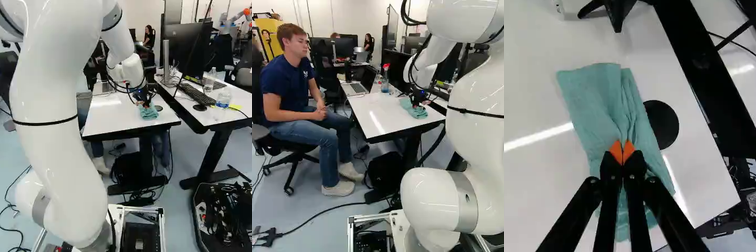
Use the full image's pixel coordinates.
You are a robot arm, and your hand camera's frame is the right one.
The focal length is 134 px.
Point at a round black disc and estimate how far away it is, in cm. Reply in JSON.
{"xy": [662, 126], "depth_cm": 23.9}
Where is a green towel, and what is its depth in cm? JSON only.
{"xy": [589, 93], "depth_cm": 21.5}
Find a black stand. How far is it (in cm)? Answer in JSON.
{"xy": [617, 4], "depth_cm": 17.1}
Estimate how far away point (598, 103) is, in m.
0.212
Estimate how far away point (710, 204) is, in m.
0.230
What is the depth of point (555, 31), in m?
0.241
